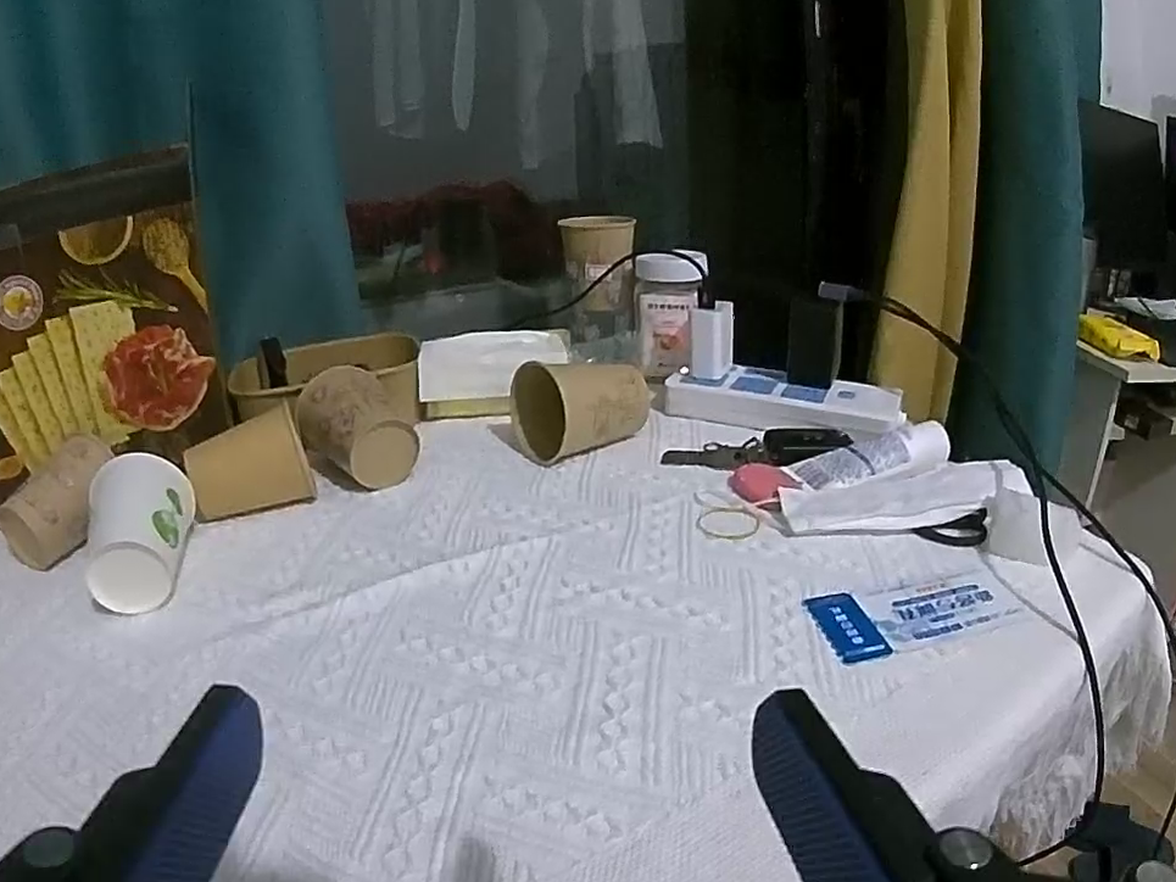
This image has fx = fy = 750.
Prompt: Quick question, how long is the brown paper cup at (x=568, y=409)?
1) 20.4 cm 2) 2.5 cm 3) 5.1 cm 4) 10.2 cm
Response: 4

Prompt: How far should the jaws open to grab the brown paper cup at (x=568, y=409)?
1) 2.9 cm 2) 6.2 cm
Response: 2

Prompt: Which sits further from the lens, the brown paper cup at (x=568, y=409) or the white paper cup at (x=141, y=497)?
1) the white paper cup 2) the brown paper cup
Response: 2

